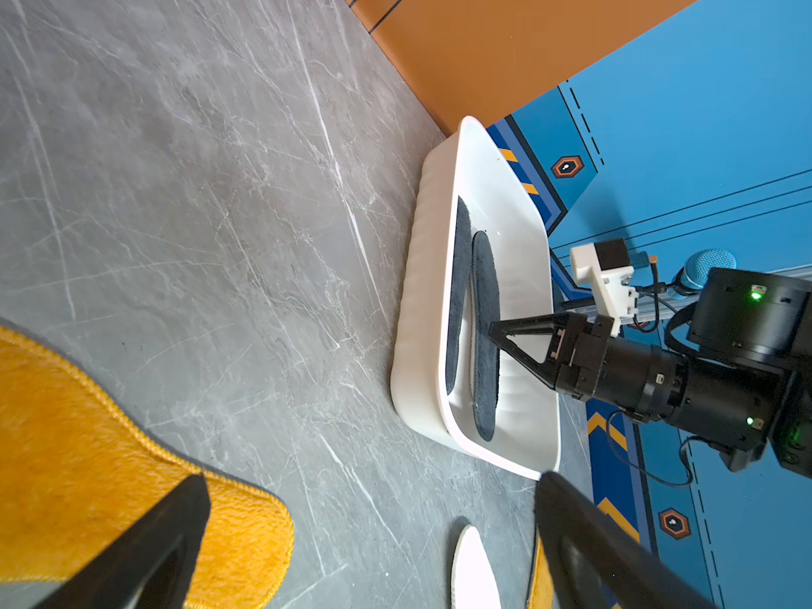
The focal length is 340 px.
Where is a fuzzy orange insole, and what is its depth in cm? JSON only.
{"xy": [32, 472], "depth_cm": 14.9}
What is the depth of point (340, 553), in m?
0.248
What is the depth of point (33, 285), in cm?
16.3
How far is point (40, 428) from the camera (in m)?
0.152
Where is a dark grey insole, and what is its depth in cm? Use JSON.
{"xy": [485, 277], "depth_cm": 45.0}
